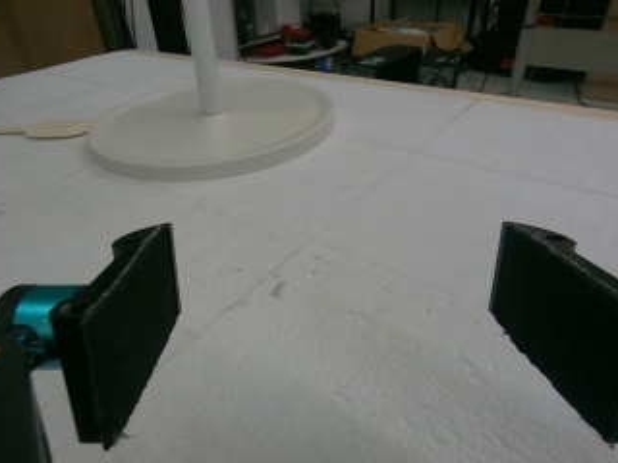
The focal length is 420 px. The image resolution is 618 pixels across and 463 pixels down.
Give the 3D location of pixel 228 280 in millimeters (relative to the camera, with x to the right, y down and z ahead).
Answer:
(-38, 23, 196)

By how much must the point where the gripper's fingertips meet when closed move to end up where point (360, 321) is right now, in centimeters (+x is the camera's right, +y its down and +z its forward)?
(1.7, 3.0, 5.8)

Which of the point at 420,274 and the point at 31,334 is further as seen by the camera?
the point at 420,274

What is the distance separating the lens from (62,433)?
5.30 inches

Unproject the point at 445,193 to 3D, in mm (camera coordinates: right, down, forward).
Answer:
(80, -22, 251)

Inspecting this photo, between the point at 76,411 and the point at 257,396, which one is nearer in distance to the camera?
the point at 76,411

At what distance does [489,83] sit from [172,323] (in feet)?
9.132

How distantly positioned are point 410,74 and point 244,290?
1802 mm

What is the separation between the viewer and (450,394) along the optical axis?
5.59 inches

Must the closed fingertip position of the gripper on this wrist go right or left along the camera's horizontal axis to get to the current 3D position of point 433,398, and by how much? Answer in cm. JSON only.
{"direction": "right", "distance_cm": 3.7}

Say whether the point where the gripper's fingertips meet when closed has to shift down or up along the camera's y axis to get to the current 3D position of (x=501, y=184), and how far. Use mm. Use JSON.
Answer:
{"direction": "up", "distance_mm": 35}

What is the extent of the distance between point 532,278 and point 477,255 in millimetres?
119

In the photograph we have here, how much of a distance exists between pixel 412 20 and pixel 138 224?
306.6cm

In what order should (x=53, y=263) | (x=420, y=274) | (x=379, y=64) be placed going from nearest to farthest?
1. (x=420, y=274)
2. (x=53, y=263)
3. (x=379, y=64)

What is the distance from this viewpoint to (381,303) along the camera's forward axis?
0.179m

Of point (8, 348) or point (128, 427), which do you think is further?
point (128, 427)

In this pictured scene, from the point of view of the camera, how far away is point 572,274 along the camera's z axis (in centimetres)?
7.6

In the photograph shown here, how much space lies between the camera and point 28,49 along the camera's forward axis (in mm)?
1646

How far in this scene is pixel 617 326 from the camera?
0.066 meters

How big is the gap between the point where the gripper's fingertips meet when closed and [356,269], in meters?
0.087

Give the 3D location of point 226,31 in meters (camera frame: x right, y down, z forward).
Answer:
(-0.519, -1.262, 2.618)

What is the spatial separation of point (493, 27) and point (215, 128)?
279.0 cm

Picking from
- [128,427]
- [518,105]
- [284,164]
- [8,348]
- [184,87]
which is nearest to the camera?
[8,348]

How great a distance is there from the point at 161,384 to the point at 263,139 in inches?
7.77

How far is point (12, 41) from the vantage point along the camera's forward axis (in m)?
1.592

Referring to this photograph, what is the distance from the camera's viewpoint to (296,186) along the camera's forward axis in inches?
10.54

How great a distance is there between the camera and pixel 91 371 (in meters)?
0.060
